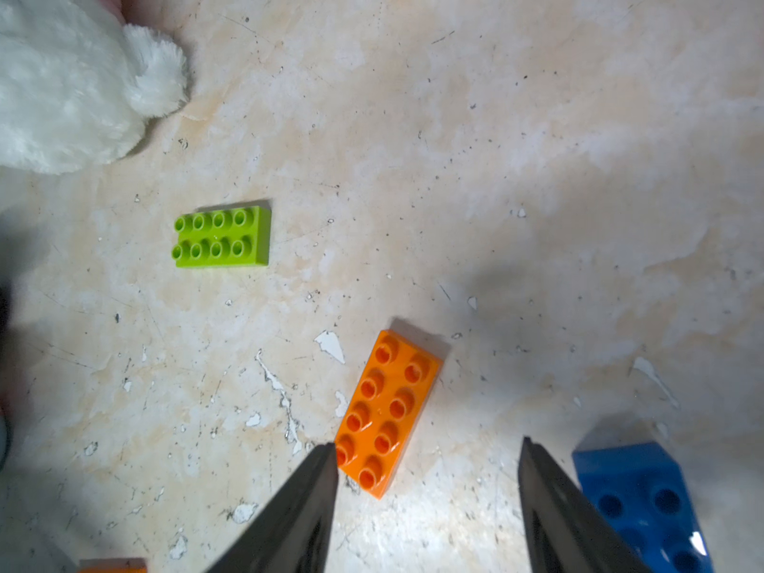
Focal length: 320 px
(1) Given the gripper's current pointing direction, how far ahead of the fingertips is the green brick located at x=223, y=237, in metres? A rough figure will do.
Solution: ~0.11 metres
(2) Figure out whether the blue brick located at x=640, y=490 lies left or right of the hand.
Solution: right
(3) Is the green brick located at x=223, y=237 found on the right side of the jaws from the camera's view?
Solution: no
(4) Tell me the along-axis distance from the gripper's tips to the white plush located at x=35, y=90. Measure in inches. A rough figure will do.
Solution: ~5 inches
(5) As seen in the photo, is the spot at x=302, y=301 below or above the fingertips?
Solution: above
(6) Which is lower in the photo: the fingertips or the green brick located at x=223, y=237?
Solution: the fingertips
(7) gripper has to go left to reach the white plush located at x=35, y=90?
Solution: yes
